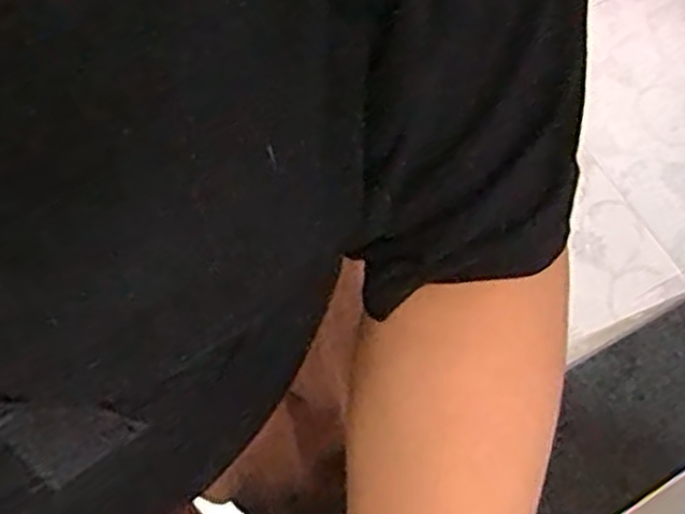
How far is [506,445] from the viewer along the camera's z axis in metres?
0.29

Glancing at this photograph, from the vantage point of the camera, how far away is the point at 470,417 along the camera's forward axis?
0.970 ft

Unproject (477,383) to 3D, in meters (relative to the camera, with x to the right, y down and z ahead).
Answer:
(0.050, 0.045, 0.296)

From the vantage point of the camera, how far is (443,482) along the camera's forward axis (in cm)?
29.5

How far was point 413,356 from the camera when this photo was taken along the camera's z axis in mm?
305

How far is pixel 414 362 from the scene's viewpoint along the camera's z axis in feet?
1.00

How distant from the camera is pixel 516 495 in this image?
29.6cm

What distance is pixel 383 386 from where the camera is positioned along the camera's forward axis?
31.1cm

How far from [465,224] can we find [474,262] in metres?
0.02

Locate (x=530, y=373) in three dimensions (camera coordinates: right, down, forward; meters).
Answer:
(0.071, 0.043, 0.299)

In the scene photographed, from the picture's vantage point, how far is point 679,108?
1603mm

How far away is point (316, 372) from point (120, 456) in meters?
0.11

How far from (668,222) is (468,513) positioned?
128.1cm

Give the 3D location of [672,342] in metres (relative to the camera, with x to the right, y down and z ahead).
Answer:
(0.229, 0.060, 0.540)

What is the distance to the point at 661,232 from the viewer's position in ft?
4.69

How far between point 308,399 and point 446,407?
195 millimetres
